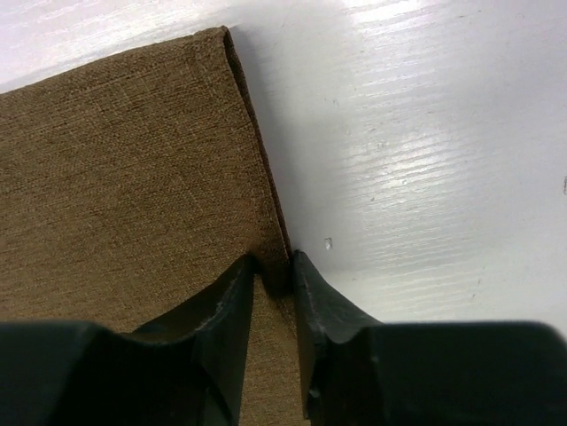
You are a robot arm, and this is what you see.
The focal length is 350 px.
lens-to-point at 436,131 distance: 123 millimeters.
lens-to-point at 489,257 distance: 143 millimeters.
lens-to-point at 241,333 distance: 117 millimeters.
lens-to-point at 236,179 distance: 129 millimeters.
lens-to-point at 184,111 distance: 119 millimeters.
